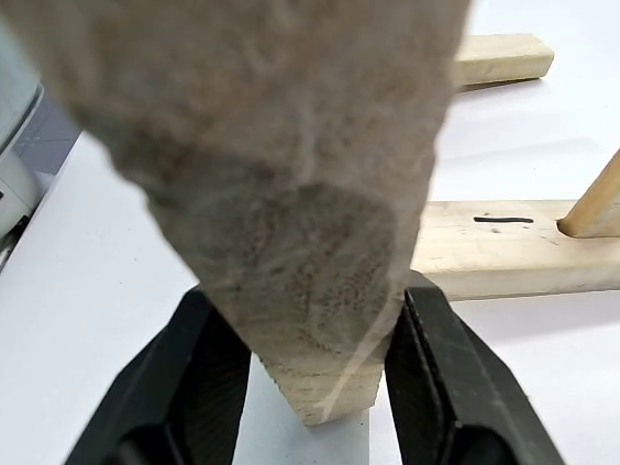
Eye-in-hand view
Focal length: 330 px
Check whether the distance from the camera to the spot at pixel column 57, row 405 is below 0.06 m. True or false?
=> false
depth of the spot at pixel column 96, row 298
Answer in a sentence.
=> The spot at pixel column 96, row 298 lies at roughly 0.148 m from the camera.
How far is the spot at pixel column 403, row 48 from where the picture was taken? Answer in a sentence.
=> The depth of the spot at pixel column 403, row 48 is 0.040 m.
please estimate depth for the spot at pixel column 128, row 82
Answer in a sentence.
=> From the look of it, the spot at pixel column 128, row 82 is 0.037 m from the camera.
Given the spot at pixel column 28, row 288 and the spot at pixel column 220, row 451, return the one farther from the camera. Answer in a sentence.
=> Of the spot at pixel column 28, row 288 and the spot at pixel column 220, row 451, the one with the larger depth is the spot at pixel column 28, row 288.
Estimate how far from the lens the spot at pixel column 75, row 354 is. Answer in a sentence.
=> Relative to the camera, the spot at pixel column 75, row 354 sits at a depth of 0.131 m.
